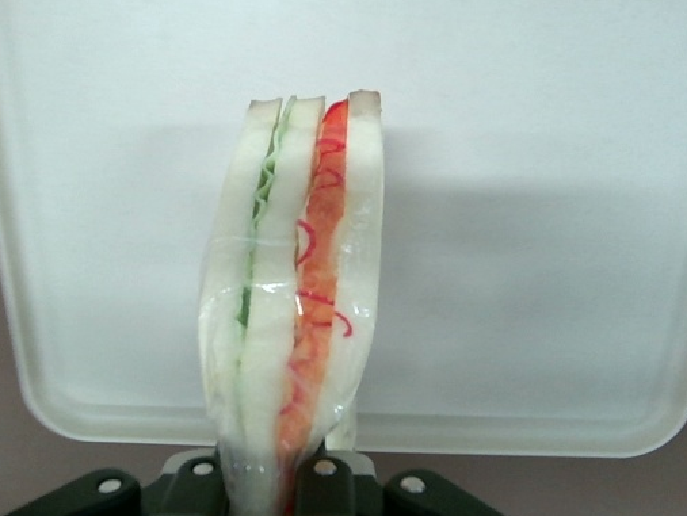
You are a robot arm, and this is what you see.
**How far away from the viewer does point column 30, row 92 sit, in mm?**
252 mm

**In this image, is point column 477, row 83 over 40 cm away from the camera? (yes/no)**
no

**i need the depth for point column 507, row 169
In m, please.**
0.268 m

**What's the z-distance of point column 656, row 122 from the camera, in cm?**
26.2 cm

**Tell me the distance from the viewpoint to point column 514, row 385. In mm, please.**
306 mm

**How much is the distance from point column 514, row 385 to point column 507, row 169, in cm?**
12.5 cm

